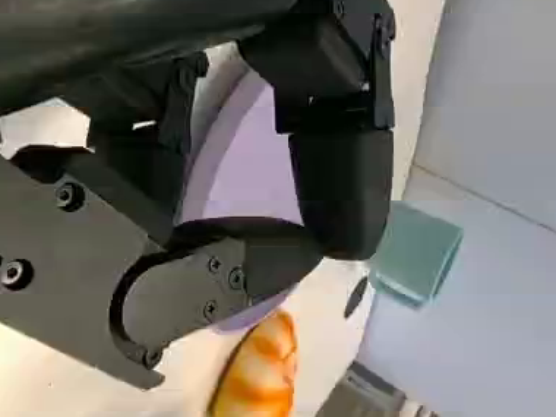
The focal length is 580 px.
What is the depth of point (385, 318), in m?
0.724
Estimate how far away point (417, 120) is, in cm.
58.3
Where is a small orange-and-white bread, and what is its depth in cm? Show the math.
Pixel: (252, 403)
Edge pixels: (229, 367), (293, 392)
Apparent size = √((293 − 229)² + (392 − 367)²) = 69 px
Physical size ≈ 5.1 cm
Distance = focal length × physical size ÷ apparent size = 580 × 5.1 ÷ 69 = 42.9 cm
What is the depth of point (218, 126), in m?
0.266
